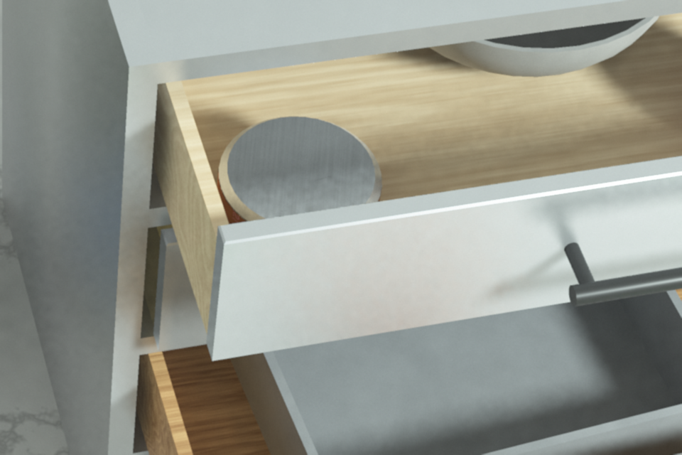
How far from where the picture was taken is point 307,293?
1.251 m

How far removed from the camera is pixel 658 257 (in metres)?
1.311

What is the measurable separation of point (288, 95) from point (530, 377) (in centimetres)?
27.5

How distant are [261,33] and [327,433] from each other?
13.02 inches

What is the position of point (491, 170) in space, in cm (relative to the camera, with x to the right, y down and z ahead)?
(8.1, -3.1, 137.3)

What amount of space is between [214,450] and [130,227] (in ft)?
0.700

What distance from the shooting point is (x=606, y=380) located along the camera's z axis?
156.4 cm

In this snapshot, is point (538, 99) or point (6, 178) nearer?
point (538, 99)

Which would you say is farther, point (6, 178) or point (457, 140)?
point (6, 178)

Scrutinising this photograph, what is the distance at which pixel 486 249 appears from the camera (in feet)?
4.146

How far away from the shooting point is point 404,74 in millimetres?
1414

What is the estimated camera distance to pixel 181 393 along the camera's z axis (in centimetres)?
152.9

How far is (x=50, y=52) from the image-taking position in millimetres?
1477

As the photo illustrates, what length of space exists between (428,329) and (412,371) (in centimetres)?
3.5

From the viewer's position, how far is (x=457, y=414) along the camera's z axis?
1535 mm

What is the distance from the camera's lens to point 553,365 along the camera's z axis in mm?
1568

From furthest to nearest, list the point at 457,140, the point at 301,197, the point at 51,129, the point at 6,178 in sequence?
the point at 6,178, the point at 51,129, the point at 457,140, the point at 301,197

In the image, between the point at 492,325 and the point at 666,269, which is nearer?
the point at 666,269

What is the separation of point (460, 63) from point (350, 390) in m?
0.231

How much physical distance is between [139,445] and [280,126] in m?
0.267

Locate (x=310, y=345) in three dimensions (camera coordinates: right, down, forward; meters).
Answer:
(-0.019, 0.073, 1.558)

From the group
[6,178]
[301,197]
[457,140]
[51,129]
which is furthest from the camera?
[6,178]

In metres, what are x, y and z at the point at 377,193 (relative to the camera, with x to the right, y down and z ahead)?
(0.019, -0.018, 1.310)
